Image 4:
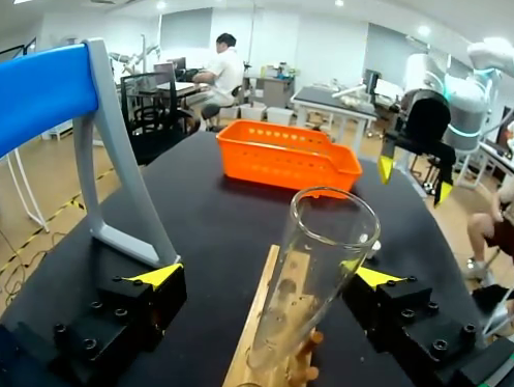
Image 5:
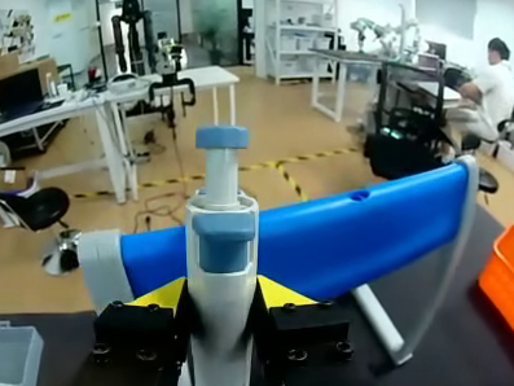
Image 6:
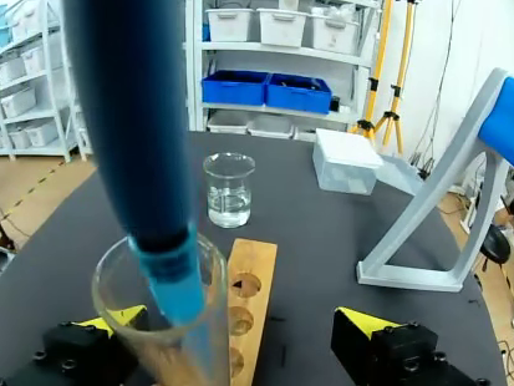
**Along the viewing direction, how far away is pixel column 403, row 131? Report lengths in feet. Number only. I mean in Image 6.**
7.0

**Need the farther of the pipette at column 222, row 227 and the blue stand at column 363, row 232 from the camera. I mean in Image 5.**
blue stand

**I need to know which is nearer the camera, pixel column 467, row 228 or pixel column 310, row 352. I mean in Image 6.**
pixel column 310, row 352

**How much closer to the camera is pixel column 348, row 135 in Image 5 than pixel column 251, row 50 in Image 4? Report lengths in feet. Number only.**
5.4

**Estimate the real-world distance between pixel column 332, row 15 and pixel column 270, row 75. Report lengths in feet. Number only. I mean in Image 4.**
7.5

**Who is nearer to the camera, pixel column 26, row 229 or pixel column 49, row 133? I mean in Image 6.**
pixel column 26, row 229

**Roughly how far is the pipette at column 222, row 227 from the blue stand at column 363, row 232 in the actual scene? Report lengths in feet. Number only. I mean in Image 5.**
0.3

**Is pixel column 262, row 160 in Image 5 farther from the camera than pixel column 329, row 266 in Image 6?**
yes

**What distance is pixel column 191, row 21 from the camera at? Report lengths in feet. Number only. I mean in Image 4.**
13.8

